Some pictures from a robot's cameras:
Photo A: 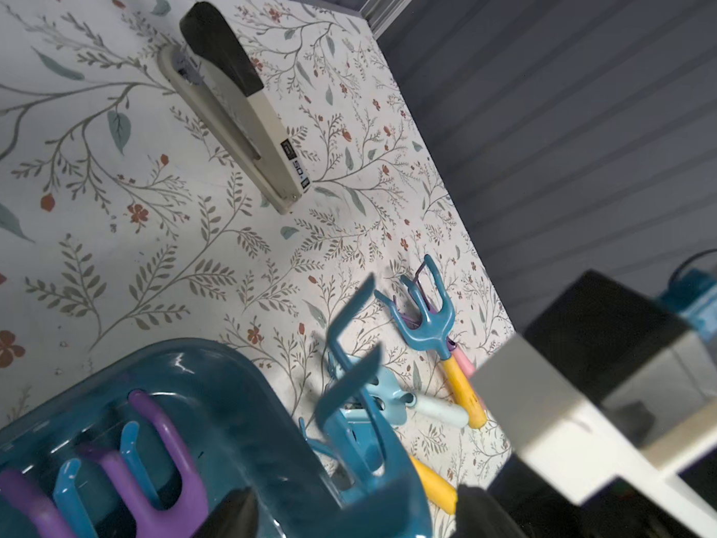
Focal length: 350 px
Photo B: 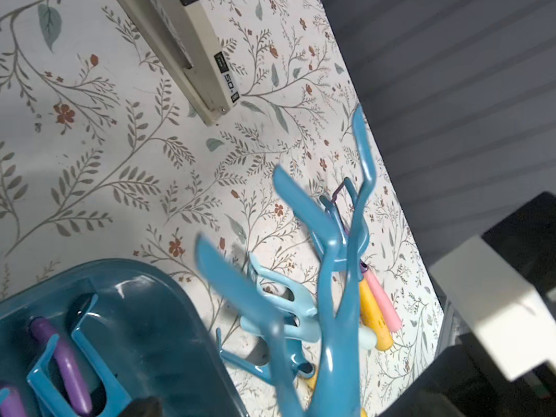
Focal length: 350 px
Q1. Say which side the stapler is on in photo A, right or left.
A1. left

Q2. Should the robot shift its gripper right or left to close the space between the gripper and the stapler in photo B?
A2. left

